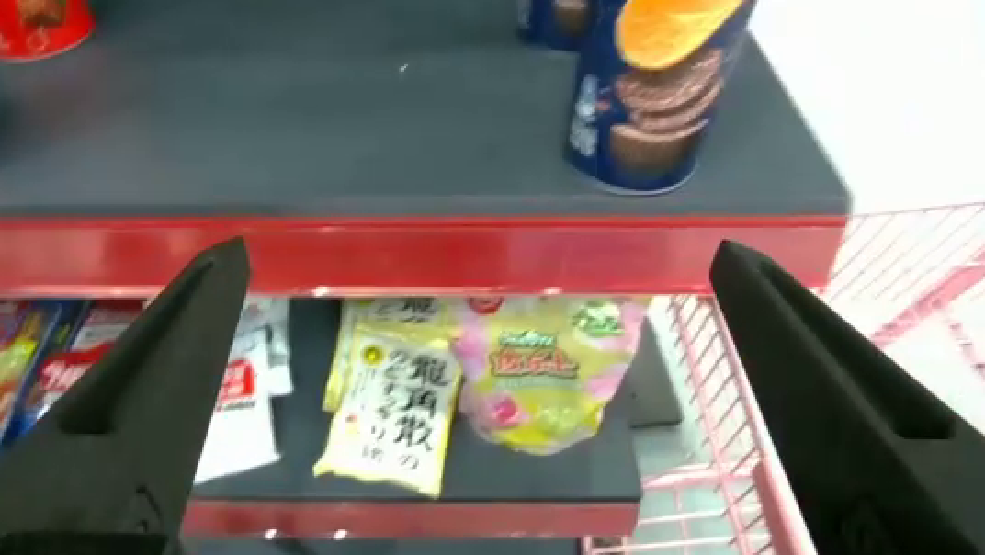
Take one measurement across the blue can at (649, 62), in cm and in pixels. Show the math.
True span: about 5.9 cm
Edge pixels: (580, 51), (727, 75)
Apparent span = sqrt((727 - 580)^2 + (75 - 51)^2) = 149 px
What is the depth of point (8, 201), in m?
0.311
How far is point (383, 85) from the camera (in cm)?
36.1
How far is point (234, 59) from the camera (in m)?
0.389
